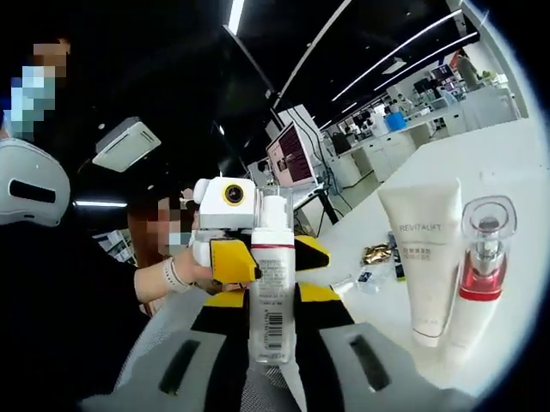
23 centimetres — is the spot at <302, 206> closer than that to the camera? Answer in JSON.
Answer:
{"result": false}
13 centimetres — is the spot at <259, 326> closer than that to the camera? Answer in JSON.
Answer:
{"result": true}
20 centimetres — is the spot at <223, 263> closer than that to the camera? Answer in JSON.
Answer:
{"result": true}
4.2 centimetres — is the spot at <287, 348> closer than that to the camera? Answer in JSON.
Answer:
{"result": false}
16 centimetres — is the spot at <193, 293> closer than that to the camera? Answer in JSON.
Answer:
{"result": false}
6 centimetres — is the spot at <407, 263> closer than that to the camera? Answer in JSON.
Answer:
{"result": false}
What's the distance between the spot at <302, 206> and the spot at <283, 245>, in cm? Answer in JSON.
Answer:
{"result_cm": 46.5}
